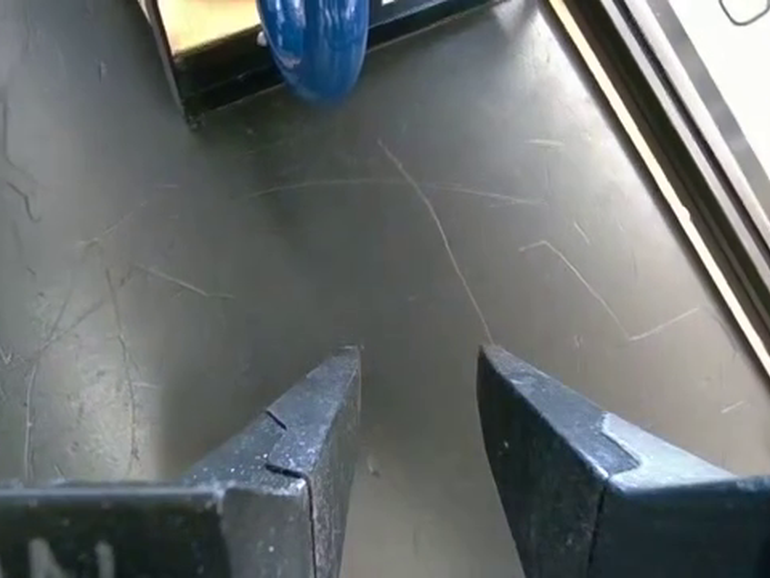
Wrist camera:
three-part end effector move to the blue mug handle at (312, 45)	Left by 3.0 centimeters, up by 6.9 centimeters and forward by 6.1 centimeters
